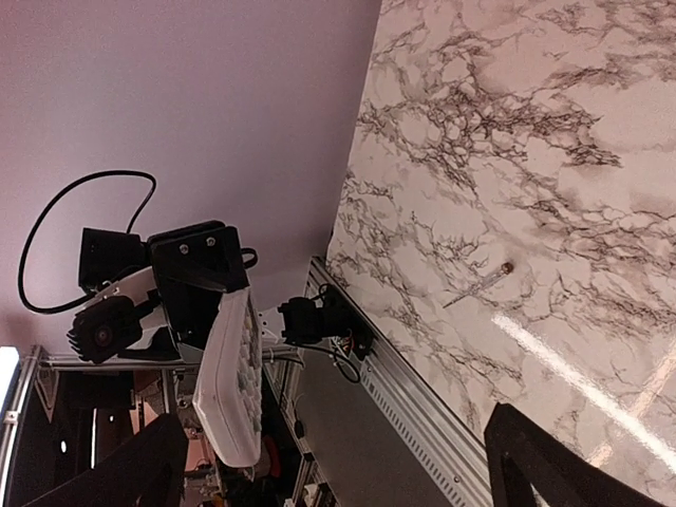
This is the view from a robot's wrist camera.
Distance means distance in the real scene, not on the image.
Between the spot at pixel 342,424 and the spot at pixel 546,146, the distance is 68.7 cm.
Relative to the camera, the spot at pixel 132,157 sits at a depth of 64.5 cm.
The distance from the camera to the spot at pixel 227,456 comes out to 12.9 cm.
